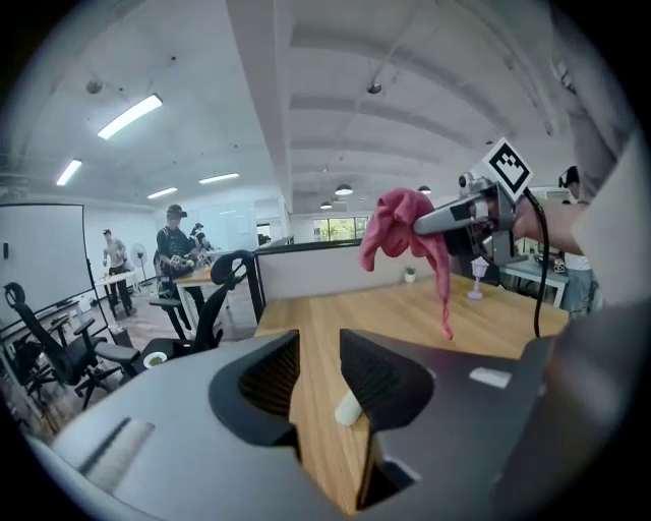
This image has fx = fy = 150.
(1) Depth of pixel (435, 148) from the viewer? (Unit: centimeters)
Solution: Roughly 387.8 cm from the viewpoint.
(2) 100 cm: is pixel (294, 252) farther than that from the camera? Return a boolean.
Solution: false
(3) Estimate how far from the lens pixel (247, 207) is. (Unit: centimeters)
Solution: Estimated at 493.2 cm.
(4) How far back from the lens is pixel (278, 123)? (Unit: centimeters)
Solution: Roughly 119.5 cm.
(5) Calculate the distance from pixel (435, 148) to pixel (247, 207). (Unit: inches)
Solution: Best guess: 271.0 in.
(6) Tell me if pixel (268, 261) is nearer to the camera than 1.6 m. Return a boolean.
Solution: true
